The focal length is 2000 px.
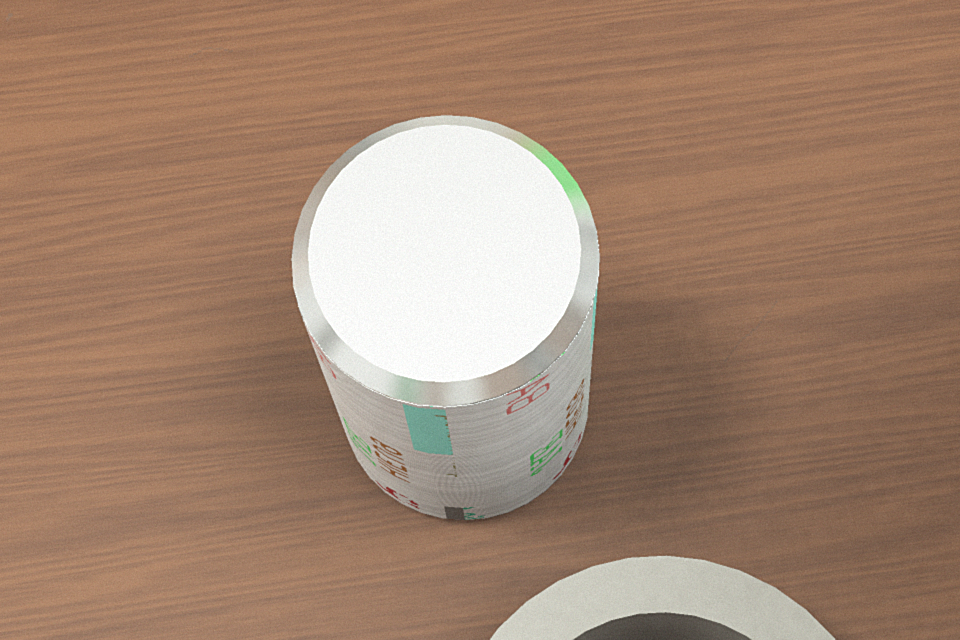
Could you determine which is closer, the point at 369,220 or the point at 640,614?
the point at 369,220

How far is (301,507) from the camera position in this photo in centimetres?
53.3

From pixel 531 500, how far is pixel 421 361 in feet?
0.391

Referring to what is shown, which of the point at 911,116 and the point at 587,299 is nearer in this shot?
the point at 587,299

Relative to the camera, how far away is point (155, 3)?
0.580 m

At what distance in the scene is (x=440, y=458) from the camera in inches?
18.19

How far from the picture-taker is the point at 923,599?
20.47 inches

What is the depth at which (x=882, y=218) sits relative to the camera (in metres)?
0.553

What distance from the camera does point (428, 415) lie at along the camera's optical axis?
42.6cm

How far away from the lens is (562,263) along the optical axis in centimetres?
42.2

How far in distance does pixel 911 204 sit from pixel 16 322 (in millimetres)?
250

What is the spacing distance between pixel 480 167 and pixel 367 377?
0.170ft

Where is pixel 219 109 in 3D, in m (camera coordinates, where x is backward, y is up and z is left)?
(-0.569, 0.060, 0.074)

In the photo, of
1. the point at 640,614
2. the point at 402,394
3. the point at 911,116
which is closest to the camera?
the point at 402,394

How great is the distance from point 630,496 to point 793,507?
4.3cm

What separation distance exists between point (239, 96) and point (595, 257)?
17.9 centimetres

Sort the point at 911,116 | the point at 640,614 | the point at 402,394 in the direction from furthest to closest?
the point at 911,116
the point at 640,614
the point at 402,394

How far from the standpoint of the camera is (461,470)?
18.60 inches

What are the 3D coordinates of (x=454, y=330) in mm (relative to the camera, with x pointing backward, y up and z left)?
(-418, -2, 5)

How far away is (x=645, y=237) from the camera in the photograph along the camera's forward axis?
553mm

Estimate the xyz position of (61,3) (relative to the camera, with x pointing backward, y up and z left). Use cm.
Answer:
(-58.1, 9.2, 12.2)

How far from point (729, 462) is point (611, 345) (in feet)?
0.148

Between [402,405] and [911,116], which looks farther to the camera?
[911,116]
